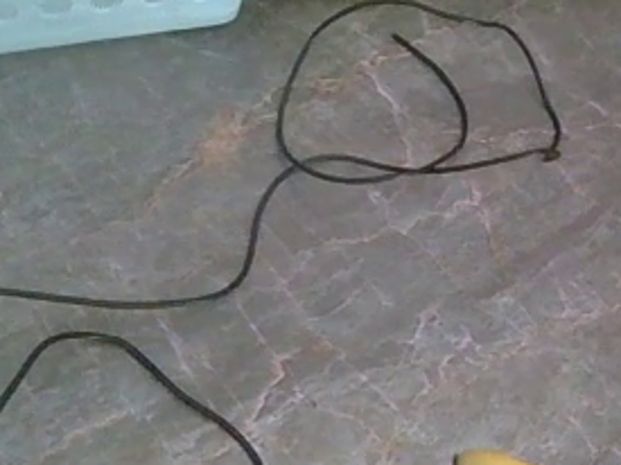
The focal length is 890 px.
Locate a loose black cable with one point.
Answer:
(184,301)

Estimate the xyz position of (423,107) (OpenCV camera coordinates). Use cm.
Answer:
(4.0, -4.4, 30.5)

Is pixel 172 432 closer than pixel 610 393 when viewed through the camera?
Yes

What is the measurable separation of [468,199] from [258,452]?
4.22 inches

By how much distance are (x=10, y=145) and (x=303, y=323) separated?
99 millimetres

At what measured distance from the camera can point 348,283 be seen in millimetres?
269

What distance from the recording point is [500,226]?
0.289 m

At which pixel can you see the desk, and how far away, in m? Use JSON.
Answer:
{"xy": [477, 380], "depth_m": 0.263}

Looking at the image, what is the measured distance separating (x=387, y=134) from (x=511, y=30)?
60 millimetres

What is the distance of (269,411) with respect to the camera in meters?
0.247

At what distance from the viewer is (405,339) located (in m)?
0.264

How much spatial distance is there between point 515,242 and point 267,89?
0.096 meters

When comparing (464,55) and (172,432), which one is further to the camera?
(464,55)

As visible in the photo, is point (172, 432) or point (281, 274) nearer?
point (172, 432)

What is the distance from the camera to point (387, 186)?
0.288 meters

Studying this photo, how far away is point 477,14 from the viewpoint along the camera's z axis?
0.331 metres

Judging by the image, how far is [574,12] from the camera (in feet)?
1.125

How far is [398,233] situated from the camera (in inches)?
11.05

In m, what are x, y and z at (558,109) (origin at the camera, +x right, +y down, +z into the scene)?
(0.092, -0.046, 0.318)
